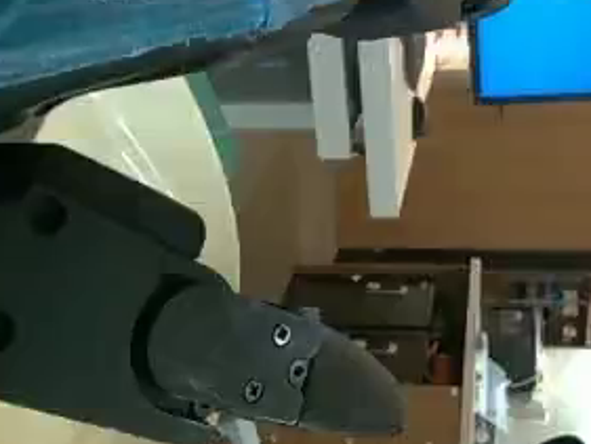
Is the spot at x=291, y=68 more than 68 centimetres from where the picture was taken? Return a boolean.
True

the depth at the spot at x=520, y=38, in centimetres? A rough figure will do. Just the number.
145

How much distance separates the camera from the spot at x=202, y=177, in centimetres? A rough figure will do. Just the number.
47

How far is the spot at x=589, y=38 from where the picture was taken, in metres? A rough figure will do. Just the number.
1.42

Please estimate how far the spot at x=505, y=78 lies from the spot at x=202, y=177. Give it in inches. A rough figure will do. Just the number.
45

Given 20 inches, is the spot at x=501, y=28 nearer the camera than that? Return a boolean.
False

